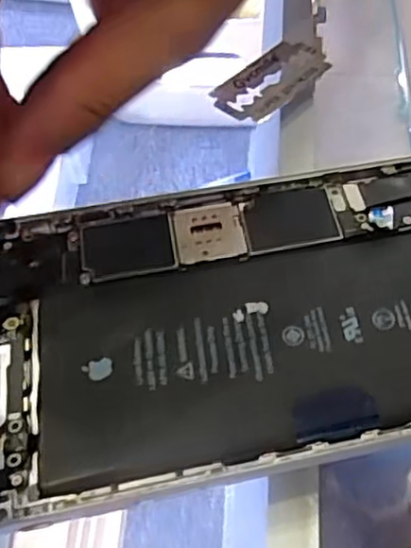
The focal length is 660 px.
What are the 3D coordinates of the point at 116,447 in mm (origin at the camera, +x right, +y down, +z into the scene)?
(-17, 35, 139)

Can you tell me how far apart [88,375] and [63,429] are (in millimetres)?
13

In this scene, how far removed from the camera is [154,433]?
0.460 ft

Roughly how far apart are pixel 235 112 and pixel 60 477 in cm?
11.7

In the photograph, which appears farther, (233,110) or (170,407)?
(233,110)

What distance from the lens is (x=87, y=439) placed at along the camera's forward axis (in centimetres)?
14.1

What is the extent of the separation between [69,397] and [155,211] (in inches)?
2.15

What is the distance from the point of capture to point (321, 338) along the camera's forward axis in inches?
5.82

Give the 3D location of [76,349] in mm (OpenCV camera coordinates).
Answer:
(-28, 17, 154)

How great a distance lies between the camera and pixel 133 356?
15.1 centimetres

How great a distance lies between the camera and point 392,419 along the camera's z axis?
135 millimetres

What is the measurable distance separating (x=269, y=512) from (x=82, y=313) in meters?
0.062

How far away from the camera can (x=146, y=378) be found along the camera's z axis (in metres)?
0.147

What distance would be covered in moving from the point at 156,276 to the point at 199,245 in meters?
0.014

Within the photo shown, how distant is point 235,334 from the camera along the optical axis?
0.495 ft

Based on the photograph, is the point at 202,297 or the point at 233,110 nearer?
the point at 202,297

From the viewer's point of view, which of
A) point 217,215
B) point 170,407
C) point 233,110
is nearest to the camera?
point 170,407

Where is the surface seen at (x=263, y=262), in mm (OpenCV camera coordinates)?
(14, -3, 161)

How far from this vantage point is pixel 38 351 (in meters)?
0.155

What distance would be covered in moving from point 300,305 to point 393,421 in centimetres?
3.5

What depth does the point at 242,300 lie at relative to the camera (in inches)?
6.14

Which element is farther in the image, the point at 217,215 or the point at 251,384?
the point at 217,215

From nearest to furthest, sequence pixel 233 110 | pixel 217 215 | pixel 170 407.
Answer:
pixel 170 407
pixel 217 215
pixel 233 110
